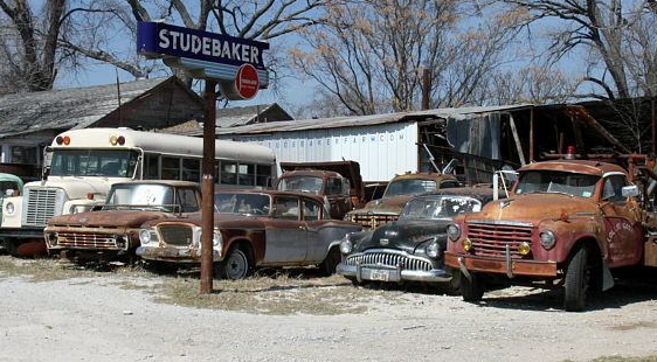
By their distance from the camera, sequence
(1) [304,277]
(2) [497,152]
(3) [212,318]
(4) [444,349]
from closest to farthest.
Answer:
(4) [444,349] < (3) [212,318] < (1) [304,277] < (2) [497,152]

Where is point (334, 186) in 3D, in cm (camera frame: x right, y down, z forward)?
(15, 12, 2064)

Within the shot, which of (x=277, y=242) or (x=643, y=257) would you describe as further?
(x=277, y=242)

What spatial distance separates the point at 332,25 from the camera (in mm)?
44883

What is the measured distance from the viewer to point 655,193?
1274cm

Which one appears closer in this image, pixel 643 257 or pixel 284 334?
pixel 284 334

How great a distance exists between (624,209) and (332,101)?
38731 millimetres

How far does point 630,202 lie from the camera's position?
12.1 meters

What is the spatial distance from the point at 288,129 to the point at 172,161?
7.44m

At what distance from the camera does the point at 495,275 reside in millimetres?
12167

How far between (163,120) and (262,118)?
7.46 m

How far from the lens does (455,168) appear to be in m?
25.1

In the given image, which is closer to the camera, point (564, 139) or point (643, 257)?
point (643, 257)

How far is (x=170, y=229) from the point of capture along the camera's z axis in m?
14.1

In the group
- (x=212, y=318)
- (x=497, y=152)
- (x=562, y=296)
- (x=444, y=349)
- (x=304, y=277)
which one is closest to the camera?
(x=444, y=349)

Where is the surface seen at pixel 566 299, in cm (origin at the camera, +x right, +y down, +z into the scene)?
(306, 152, 1132)

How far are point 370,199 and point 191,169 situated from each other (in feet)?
18.9

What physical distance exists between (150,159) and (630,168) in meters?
10.7

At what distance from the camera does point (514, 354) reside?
8.57 metres

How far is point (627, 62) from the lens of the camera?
30972 mm

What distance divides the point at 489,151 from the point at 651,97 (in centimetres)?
512

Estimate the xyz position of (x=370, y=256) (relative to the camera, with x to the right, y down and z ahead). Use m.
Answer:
(0.63, 1.14, 13.25)

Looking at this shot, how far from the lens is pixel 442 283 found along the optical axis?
515 inches
